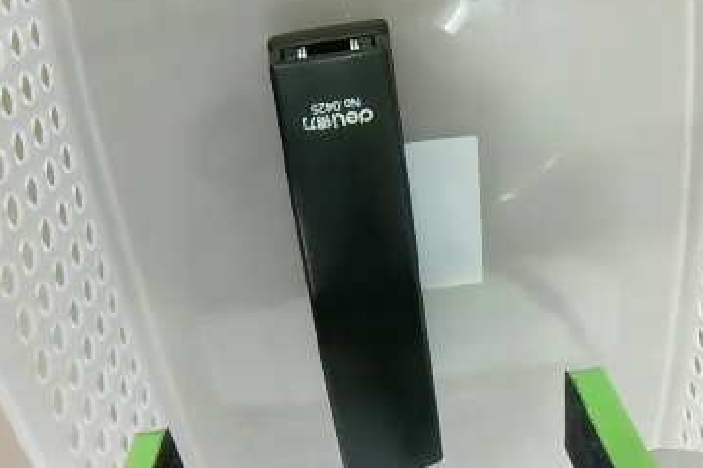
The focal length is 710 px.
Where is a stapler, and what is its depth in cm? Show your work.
Location: (356, 251)
Opposite edges: (302, 259), (416, 243)
Apparent span = sqrt((416 - 302)^2 + (259 - 243)^2) = 115 px
Real span ≈ 2.7 cm
Depth = focal length * real span / apparent span = 710 * 2.7 / 115 = 16.7 cm
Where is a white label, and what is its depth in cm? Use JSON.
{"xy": [449, 214], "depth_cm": 21.1}
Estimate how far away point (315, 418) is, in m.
0.243
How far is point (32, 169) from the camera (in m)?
0.166
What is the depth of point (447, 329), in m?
0.229
